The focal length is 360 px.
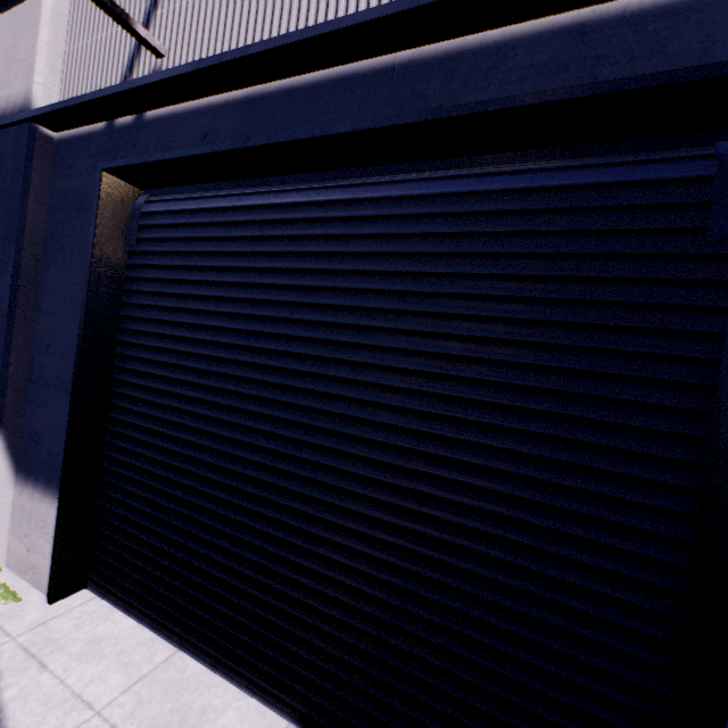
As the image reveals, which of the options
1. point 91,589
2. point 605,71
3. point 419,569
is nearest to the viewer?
point 605,71

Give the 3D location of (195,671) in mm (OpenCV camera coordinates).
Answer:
(-1464, 2666, 3154)

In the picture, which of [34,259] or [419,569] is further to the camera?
[34,259]

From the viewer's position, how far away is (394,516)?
8.40 ft

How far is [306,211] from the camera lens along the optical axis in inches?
117

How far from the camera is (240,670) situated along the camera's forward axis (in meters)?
3.07

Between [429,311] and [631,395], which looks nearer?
[631,395]

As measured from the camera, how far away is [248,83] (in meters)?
2.83

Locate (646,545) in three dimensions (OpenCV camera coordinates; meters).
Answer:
(1.53, 0.98, 1.97)

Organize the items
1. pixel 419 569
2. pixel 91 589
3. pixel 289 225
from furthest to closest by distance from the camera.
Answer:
pixel 91 589 → pixel 289 225 → pixel 419 569

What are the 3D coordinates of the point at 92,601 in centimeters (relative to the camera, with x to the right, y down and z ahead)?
(-282, 247, 379)

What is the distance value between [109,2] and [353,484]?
13.7ft

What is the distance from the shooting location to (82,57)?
3.86 metres

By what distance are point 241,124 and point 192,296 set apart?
1.53m

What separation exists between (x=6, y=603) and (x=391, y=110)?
5616 mm

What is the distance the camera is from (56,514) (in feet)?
12.3

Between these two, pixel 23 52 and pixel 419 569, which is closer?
pixel 419 569

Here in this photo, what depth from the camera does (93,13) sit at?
381 centimetres

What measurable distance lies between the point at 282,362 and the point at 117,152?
8.97ft

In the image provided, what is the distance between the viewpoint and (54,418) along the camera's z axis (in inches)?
151

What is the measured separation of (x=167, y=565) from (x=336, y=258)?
10.7 feet

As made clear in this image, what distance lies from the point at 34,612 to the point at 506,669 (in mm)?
4326

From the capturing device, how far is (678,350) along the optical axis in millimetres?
1943
